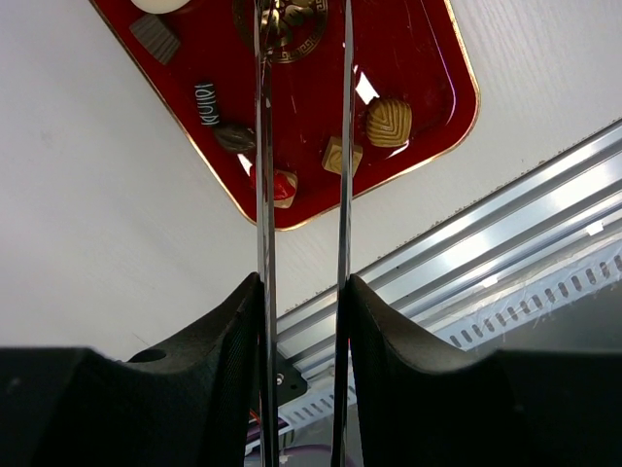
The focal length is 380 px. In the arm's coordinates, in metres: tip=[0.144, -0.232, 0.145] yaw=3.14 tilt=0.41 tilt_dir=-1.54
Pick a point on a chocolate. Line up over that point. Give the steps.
Chocolate: pixel (389, 121)
Spot straight below the gripper: (307, 175)
Offset right in the image ≈ 0.051 m
Offset up in the image ≈ 0.041 m
Image right, in the arm's axes = (cos(yaw), sin(yaw)) = (cos(3.14), sin(3.14)) = (-1.000, 0.002)
Image up, in the arm's axes = (-sin(yaw), cos(yaw)) = (-0.002, -1.000)
Move = offset right · image right + offset up · image up = 0.051 · (-1.000, 0.002) + 0.041 · (-0.002, -1.000) = (-0.051, -0.041) m
Target = tip + move = (0.144, -0.232) + (-0.051, -0.041) = (0.093, -0.273) m
Length of the move = √((-0.051)² + (-0.041)²) = 0.065 m
Lined up already (within 0.02 m)? 0.065 ≥ 0.02, so no
